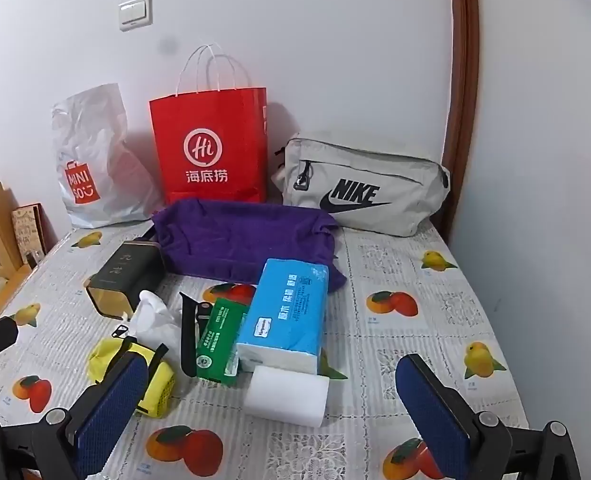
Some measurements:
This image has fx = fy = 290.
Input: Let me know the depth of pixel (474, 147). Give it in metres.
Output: 0.620
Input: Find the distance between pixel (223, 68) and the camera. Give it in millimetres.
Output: 592
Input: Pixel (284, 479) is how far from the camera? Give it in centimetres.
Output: 20.4
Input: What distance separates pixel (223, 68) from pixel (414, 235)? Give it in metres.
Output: 0.578
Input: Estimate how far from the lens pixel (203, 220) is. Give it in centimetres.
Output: 59.2
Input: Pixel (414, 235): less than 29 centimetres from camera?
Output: no
